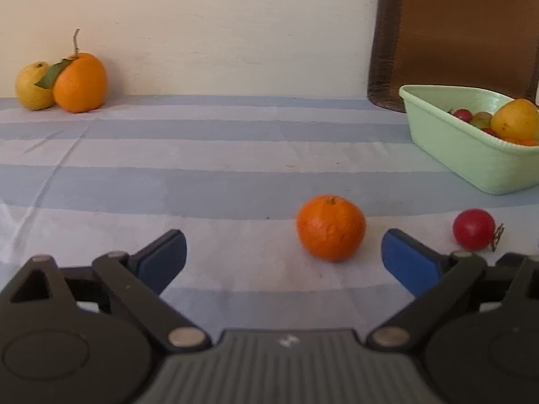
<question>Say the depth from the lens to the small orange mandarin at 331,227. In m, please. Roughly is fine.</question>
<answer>0.18 meters</answer>
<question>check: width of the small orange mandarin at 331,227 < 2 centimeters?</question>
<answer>no</answer>
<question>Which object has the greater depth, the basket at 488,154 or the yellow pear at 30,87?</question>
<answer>the yellow pear</answer>
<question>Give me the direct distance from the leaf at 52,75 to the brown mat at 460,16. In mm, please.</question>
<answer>602 millimeters</answer>
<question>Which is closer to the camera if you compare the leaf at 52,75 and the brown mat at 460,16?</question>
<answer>the leaf</answer>
